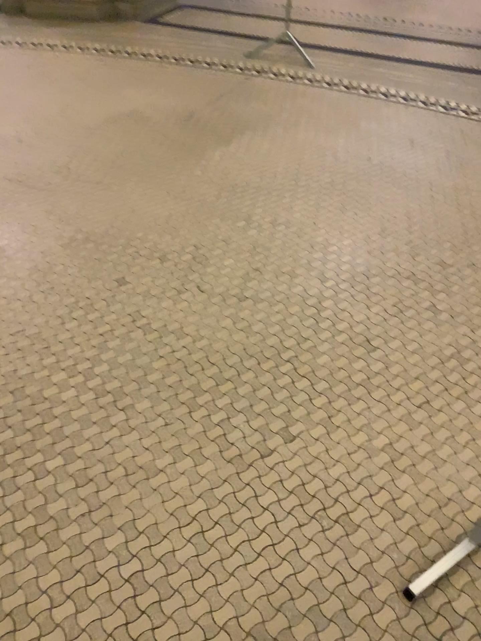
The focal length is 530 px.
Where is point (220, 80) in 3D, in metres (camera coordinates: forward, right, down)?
(3.56, -0.13, -1.56)

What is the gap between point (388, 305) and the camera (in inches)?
73.8

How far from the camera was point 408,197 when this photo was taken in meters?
2.44

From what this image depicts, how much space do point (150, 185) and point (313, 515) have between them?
1.72 meters

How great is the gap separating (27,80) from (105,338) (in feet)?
8.36

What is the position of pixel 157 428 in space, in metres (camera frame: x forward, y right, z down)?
(1.48, -0.23, 0.32)

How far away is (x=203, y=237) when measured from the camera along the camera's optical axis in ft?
7.12

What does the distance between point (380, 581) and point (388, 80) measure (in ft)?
10.8

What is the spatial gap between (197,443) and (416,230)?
137 centimetres

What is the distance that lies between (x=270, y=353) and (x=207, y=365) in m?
0.21

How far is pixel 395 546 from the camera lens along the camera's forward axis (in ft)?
4.07

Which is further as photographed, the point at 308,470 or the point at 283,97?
the point at 283,97

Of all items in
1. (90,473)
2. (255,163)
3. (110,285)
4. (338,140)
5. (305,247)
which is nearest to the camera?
(90,473)

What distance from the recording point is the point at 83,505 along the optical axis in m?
1.30

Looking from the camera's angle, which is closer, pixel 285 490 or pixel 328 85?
pixel 285 490

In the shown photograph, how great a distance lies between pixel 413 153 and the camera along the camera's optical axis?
2.79 meters

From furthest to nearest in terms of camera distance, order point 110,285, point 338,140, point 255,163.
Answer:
point 338,140 → point 255,163 → point 110,285

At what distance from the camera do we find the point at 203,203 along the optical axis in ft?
7.76

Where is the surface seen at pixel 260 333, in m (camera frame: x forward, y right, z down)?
(1.76, 0.07, 0.06)

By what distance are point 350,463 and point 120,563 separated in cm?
62

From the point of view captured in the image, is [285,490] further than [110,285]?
No

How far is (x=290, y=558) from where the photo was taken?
1.22m

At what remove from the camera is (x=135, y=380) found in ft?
5.26
